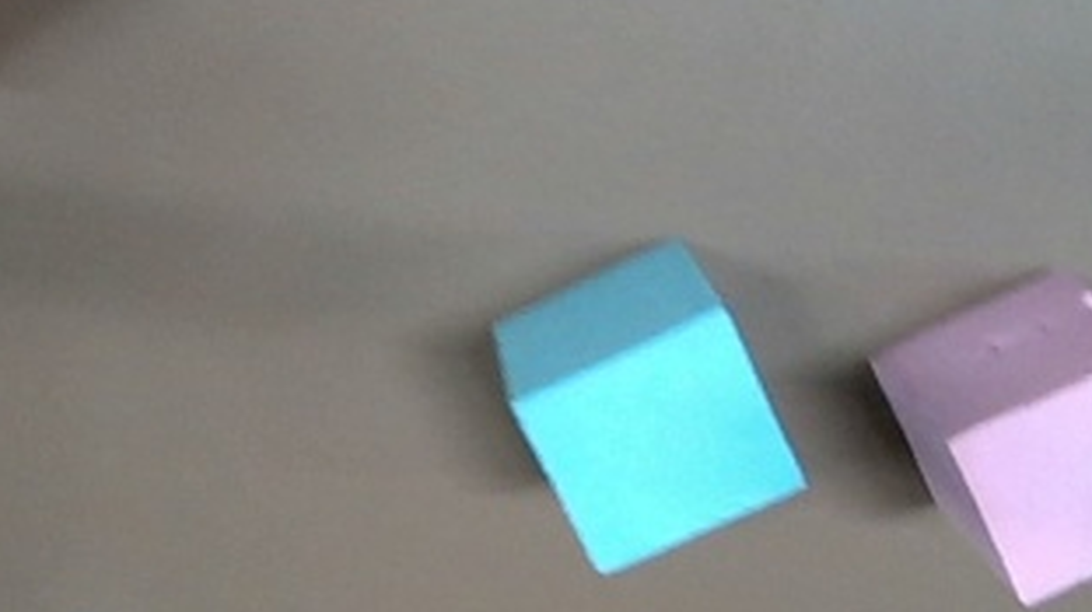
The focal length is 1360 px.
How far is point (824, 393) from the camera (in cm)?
41.7
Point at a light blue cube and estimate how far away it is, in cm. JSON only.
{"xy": [649, 400], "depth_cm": 35.5}
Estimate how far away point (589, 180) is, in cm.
39.8
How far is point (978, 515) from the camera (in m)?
0.37
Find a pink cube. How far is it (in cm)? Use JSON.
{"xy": [1048, 442], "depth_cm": 35.7}
